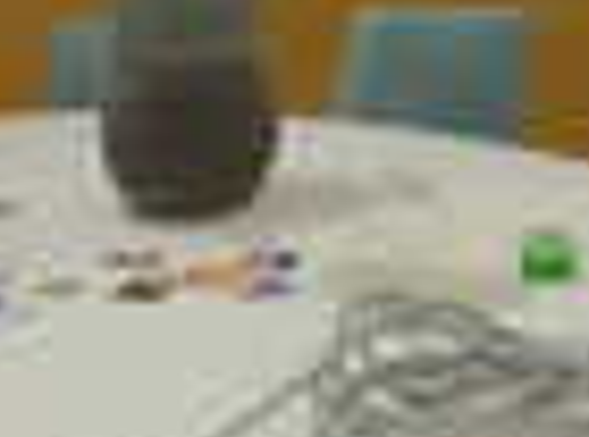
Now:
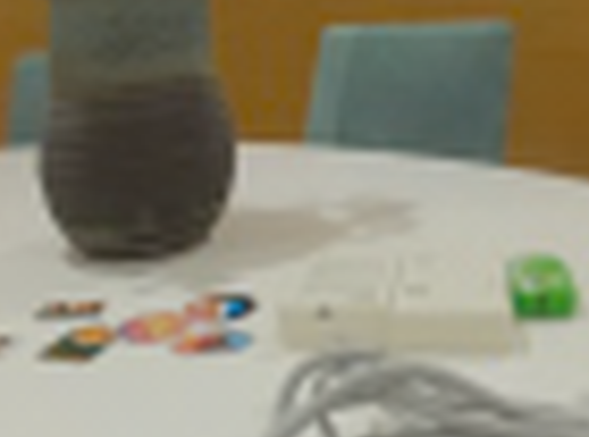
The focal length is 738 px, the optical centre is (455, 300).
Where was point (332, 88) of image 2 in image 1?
[360, 67]
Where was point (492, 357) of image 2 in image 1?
[503, 308]
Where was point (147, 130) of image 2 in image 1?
[204, 104]
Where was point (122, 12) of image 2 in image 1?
out of view
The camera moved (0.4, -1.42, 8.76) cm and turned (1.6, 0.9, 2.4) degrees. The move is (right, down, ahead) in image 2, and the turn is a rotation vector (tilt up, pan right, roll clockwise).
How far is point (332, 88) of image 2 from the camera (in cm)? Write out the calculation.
Same point in image 1: (360, 67)
Lens distortion: too large to triangulate
Depth by eye: about 162.8 cm
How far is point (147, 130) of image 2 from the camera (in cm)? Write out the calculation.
Same point in image 1: (204, 104)
Lens distortion: too large to triangulate
Depth by eye: about 58.6 cm
